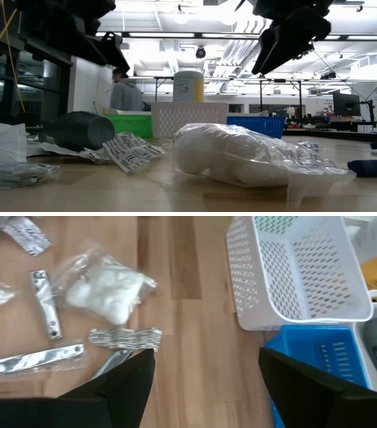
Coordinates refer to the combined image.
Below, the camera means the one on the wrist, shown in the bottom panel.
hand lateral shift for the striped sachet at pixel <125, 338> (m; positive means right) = -0.09
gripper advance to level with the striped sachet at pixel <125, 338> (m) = 0.10
